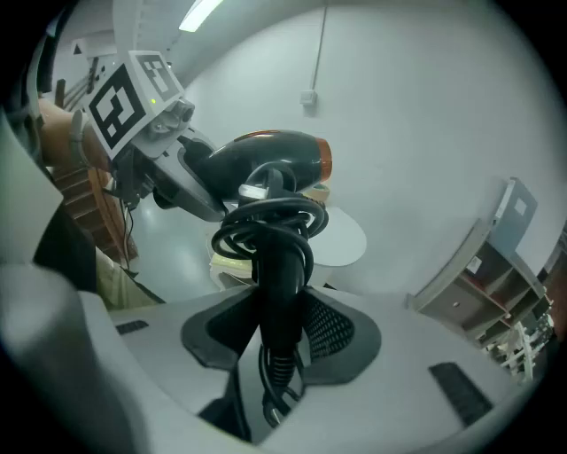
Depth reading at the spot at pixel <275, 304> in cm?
Around 9.5 cm.

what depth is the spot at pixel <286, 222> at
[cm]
10.1 cm or so.

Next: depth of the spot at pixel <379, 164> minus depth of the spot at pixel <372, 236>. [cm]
Something like -12.9 cm.

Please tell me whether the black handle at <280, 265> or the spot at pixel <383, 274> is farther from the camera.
The spot at pixel <383, 274> is deeper.

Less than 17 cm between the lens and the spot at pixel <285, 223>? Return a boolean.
true

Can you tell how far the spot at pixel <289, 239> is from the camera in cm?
It's about 10.2 cm away.

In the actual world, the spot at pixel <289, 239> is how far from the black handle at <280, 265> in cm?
Estimated: 2.1 cm.

